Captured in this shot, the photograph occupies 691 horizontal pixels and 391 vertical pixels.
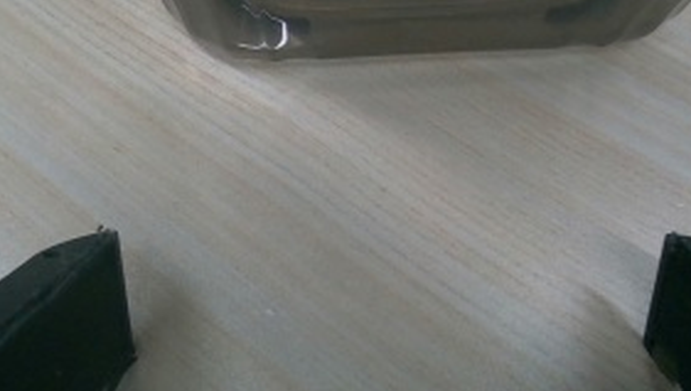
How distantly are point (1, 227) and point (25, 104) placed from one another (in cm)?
3.1

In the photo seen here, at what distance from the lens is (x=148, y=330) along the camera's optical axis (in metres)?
0.10

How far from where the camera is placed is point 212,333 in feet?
0.32

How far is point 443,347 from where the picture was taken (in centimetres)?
9.8

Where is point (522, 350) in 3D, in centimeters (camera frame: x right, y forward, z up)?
(3.3, 9.8, -2.9)

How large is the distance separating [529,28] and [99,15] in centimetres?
10.8

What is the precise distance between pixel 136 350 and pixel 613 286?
9.1 cm

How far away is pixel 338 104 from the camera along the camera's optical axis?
12.3cm

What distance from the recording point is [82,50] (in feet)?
0.43

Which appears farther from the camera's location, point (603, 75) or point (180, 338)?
point (603, 75)

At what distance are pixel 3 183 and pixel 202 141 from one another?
43 millimetres

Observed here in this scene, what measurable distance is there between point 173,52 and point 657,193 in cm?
11.4

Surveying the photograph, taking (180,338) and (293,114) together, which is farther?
(293,114)

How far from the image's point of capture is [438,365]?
0.316 feet

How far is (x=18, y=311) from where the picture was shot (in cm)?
6.1

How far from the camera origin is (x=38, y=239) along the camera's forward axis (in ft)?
0.35

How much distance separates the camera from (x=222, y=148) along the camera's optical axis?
11.8 centimetres

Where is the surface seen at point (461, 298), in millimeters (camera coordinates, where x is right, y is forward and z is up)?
(22, 102, -20)

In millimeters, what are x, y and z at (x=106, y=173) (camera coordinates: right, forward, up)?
(-51, 114, 5)

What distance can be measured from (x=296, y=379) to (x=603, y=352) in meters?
0.06

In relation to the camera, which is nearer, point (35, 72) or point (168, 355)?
point (168, 355)
